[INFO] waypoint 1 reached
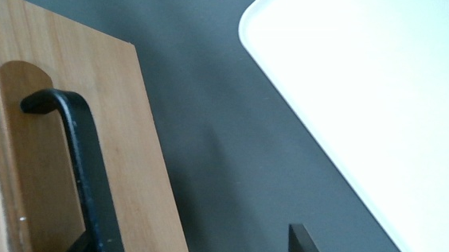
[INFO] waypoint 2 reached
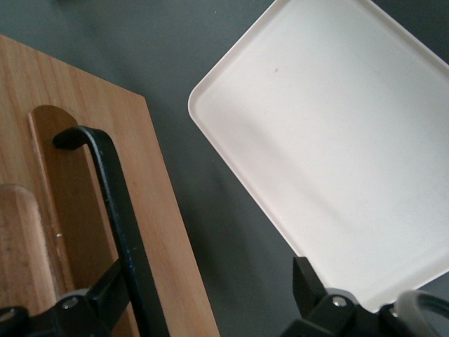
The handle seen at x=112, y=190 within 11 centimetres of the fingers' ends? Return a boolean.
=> True
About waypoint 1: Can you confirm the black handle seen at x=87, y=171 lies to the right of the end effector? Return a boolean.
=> False
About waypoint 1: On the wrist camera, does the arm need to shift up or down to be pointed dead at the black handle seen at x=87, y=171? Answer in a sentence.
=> Camera frame says up.
